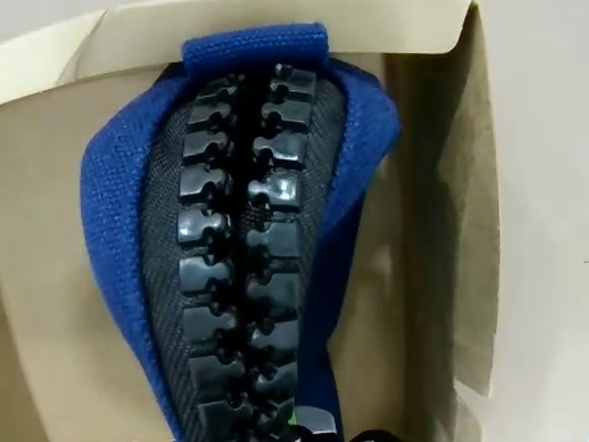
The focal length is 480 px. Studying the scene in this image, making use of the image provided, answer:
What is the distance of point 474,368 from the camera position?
0.428 ft

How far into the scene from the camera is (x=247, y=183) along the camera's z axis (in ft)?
0.249

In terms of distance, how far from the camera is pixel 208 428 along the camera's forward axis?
7.2 cm

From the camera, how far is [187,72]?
9.0 centimetres

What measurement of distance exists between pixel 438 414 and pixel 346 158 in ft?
0.377

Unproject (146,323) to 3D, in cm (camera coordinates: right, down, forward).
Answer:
(-2.4, 1.6, 7.4)

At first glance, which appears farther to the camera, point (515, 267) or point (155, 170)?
point (515, 267)

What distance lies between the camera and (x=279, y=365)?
7.4cm

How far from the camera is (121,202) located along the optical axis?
0.075 m

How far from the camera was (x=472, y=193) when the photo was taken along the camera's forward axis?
0.118m

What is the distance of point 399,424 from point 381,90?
17.7 centimetres

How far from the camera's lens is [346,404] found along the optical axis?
0.212 m

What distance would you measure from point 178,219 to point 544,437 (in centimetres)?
25.7

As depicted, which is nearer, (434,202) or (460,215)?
(460,215)

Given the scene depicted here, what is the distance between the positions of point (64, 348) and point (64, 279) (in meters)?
0.034

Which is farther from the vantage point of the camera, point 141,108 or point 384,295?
point 384,295

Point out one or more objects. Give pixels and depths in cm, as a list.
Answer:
- blue pouch (226, 256): 7.2 cm

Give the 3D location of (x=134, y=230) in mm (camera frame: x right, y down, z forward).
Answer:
(-26, 1, 74)
